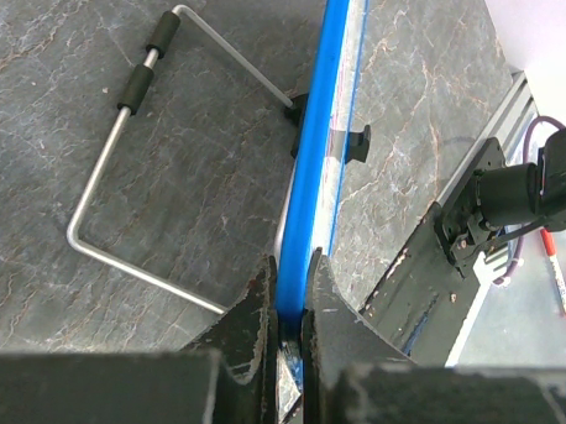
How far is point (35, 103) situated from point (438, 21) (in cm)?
45.4

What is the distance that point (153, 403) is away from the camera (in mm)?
38

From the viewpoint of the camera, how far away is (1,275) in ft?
0.673

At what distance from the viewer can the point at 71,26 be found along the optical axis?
0.786 ft

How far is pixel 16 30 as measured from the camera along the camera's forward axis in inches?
8.72

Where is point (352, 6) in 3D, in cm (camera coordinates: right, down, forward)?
(2.0, -5.9, 13.9)

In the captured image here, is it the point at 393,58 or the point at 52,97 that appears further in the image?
the point at 393,58

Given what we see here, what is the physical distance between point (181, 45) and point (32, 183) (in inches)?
4.72

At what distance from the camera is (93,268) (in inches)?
9.13

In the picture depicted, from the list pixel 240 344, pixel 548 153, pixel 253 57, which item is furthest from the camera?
pixel 548 153

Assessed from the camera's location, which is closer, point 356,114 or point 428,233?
point 356,114

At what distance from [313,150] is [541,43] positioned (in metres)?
0.710

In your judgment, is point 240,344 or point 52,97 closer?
point 240,344

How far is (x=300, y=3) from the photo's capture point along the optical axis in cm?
36.7

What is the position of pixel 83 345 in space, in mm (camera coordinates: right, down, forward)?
(-91, 61, 224)

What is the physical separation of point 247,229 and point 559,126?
0.632 meters

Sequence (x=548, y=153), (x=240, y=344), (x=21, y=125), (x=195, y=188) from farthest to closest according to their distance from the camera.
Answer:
(x=548, y=153) > (x=195, y=188) > (x=21, y=125) > (x=240, y=344)

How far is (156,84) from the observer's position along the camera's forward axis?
269 mm

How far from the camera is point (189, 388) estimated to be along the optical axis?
0.131 feet

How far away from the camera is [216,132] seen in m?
0.295

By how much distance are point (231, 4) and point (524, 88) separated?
0.564m

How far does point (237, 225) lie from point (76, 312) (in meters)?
0.106

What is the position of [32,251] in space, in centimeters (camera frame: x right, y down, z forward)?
(-11.0, 1.7, 21.5)
